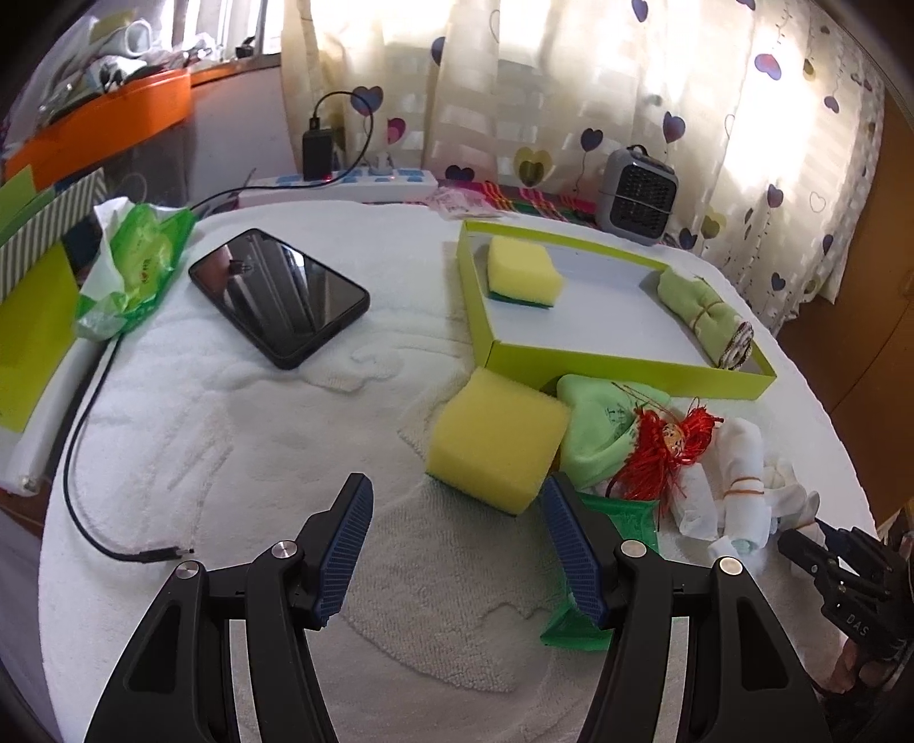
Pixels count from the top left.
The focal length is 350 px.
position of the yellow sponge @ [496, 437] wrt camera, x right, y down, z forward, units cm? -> (1.6, 2.0, 13.9)
